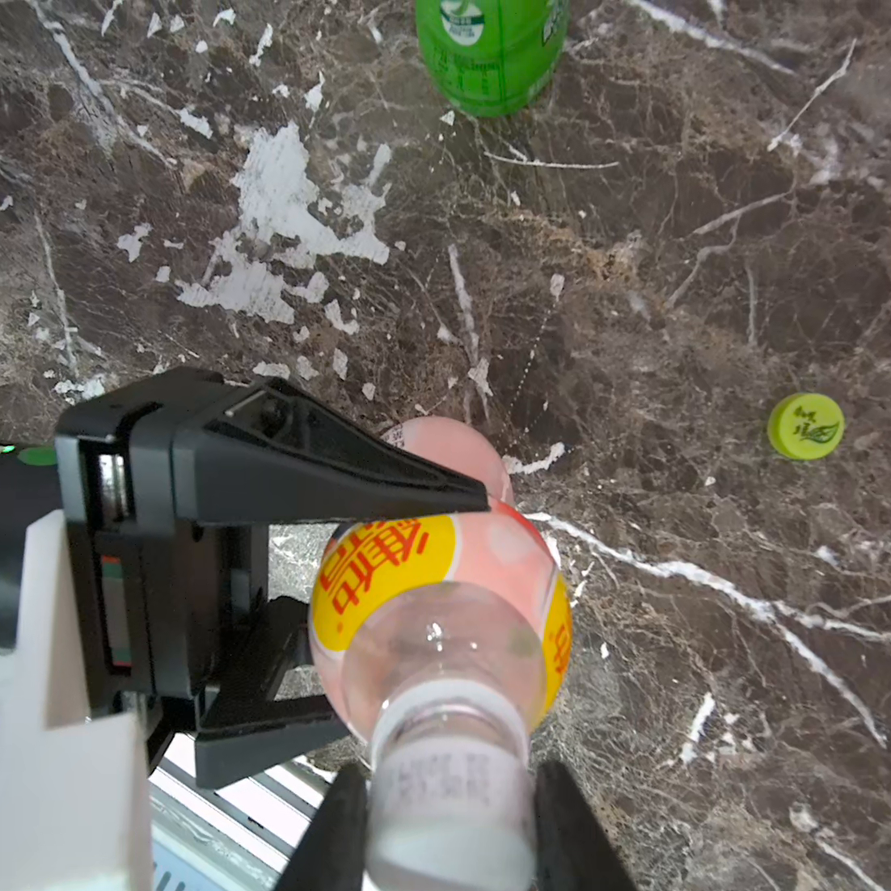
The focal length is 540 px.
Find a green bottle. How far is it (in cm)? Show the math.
Location: (493, 44)
Opposite edges: (424, 57), (558, 57)
Apparent size = 558 - 424 = 134 px
Actual size ≈ 6.0 cm
Depth = focal length * actual size / apparent size = 540 * 6.0 / 134 = 24.2 cm
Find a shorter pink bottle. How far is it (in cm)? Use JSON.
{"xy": [440, 616], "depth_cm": 11.8}
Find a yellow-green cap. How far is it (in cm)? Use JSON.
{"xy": [806, 424], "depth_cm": 26.1}
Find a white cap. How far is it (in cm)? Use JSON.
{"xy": [450, 818], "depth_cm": 8.6}
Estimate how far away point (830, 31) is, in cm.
25.1
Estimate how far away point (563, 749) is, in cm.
30.8
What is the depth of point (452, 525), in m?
0.137
